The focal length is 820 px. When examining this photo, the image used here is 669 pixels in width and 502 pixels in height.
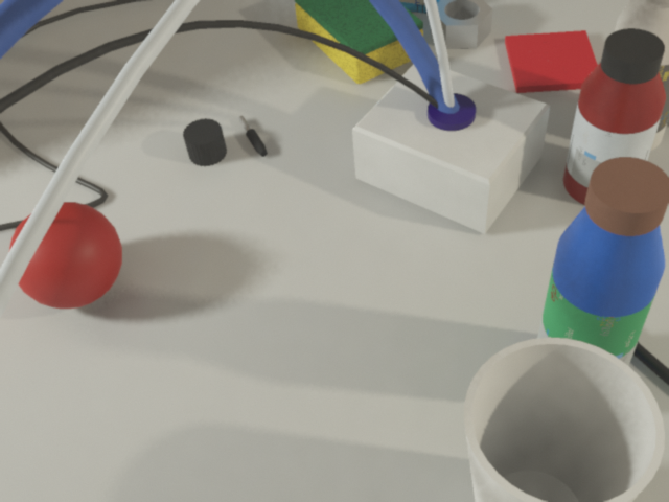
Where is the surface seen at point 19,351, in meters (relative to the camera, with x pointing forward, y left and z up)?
(0.454, 0.175, -0.056)

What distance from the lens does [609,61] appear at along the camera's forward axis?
16.70 inches

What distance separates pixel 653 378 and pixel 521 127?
158 millimetres

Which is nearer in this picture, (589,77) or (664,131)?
(589,77)

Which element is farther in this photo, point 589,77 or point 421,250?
point 421,250

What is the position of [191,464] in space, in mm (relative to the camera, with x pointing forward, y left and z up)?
(403, 70, -105)

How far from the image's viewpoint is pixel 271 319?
456 millimetres

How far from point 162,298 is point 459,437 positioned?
0.610 feet

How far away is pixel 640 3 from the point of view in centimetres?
45.1

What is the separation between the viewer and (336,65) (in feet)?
1.953

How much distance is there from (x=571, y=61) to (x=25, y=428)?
1.379ft

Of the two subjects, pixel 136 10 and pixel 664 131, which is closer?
pixel 664 131

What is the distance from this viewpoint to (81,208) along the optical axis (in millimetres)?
450

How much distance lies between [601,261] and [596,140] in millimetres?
149

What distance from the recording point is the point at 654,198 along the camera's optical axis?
306 mm

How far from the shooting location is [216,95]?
0.584 m

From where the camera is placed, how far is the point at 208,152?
529 mm
